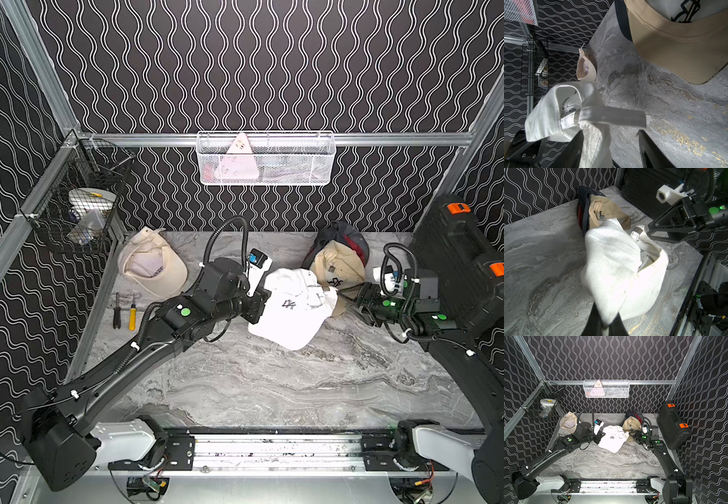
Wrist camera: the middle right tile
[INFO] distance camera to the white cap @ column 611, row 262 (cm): 9.5
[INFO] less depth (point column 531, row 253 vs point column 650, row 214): point column 531, row 253
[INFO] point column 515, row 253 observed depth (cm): 30.7
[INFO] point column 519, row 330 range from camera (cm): 23.7
